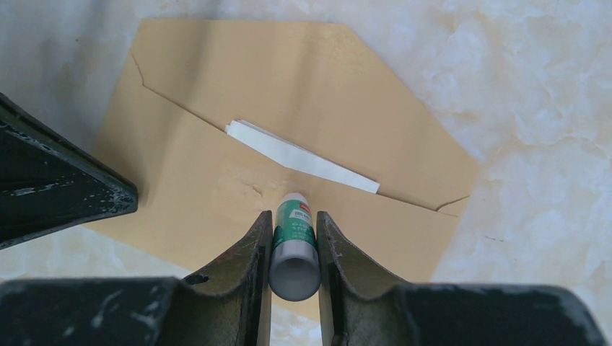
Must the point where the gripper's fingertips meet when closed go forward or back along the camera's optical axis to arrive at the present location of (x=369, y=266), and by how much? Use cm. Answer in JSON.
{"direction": "back", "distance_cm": 6.5}

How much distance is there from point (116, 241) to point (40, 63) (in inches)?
4.50

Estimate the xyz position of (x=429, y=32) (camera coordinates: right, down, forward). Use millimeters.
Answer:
(74, -85, 184)

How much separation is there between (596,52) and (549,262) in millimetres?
131

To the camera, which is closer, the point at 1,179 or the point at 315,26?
the point at 1,179

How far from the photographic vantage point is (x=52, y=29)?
0.180 metres

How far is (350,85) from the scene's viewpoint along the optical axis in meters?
0.185

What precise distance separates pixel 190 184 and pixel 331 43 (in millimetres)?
119

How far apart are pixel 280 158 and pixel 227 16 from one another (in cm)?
8.8

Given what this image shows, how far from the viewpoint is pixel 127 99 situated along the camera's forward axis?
18.3 centimetres

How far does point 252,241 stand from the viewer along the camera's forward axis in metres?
0.103

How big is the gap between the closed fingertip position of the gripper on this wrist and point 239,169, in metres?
0.057

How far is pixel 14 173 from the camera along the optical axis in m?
0.135

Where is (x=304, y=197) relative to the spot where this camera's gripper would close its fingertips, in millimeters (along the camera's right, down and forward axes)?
(3, -7, 35)

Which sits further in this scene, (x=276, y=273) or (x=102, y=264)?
(x=102, y=264)

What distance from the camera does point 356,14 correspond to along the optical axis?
0.600 feet

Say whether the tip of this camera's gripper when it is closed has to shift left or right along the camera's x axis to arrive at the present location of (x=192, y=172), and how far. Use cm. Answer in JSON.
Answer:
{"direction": "left", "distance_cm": 6.4}

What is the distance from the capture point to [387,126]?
18.8 centimetres

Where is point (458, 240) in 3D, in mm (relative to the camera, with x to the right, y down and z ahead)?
(95, 41, 193)

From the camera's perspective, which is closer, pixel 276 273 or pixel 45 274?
pixel 276 273

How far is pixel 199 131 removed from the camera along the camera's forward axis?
0.607ft

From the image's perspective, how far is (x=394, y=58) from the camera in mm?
185

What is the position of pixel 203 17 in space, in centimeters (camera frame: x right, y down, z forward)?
(-6.0, -9.2, 18.1)

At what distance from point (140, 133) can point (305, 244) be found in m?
0.129

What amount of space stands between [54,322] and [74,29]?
21.1cm
